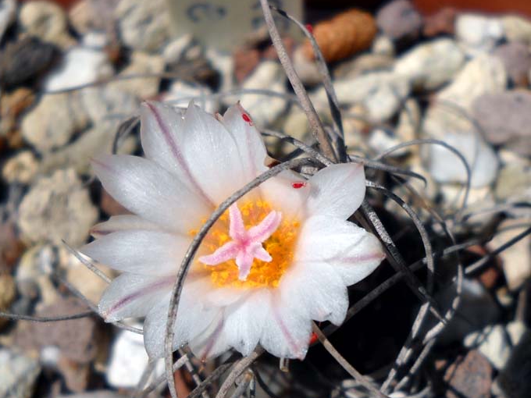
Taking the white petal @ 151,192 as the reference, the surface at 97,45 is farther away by 54 mm.
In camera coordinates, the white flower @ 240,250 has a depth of 102 mm.
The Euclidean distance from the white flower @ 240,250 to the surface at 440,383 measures 36 mm.
